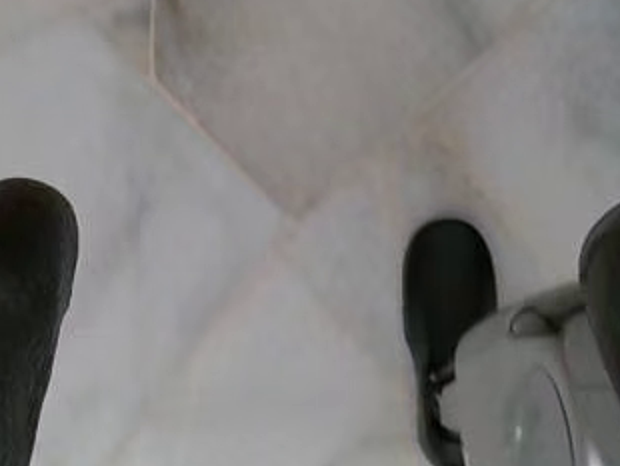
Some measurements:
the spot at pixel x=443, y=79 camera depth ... 63.9 centimetres
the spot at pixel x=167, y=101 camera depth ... 65.4 centimetres
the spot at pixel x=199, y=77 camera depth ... 65.1 centimetres
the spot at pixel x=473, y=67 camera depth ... 63.8 centimetres
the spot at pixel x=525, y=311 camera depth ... 34.8 centimetres
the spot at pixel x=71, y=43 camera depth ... 65.9 centimetres
